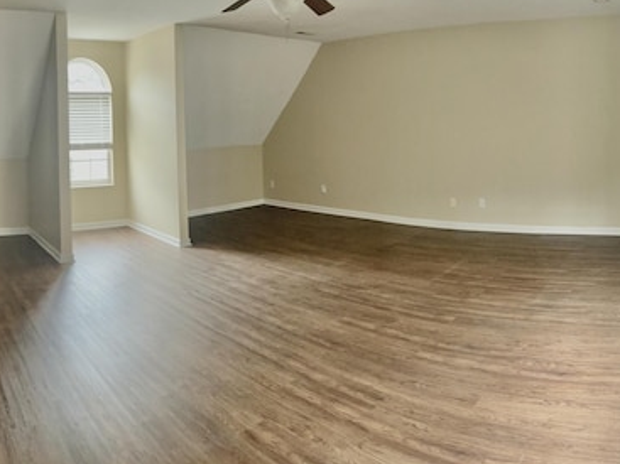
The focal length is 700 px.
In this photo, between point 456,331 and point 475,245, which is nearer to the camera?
point 456,331

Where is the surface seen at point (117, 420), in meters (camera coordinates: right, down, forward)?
(-0.92, 0.90, 3.32)

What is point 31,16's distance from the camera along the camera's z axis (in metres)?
6.65

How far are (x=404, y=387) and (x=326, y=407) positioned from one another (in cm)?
50

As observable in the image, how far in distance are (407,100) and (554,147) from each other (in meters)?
1.95

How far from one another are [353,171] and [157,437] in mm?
7013

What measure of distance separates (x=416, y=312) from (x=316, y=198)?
212 inches

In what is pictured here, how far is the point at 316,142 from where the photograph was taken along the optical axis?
1019 cm

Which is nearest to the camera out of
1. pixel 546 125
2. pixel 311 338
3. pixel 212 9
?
pixel 311 338

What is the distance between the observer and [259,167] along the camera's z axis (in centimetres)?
1117

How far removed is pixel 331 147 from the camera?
1002 centimetres

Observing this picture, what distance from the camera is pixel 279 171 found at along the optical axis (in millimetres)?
10917

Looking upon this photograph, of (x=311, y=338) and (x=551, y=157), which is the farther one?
(x=551, y=157)

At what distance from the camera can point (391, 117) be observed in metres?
9.18

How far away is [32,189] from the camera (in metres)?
8.26

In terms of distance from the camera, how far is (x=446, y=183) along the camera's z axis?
881 centimetres

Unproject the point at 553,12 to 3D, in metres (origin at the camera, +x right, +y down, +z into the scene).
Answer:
(2.54, -2.29, 7.37)

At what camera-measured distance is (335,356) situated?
13.9 ft

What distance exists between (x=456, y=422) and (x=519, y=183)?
5507 mm

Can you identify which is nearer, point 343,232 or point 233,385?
point 233,385

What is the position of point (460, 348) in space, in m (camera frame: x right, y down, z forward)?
(0.93, 0.72, 4.37)

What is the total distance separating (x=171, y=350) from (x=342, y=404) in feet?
4.37

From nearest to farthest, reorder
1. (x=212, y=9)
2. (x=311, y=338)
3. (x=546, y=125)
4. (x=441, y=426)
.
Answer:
(x=441, y=426) → (x=311, y=338) → (x=212, y=9) → (x=546, y=125)
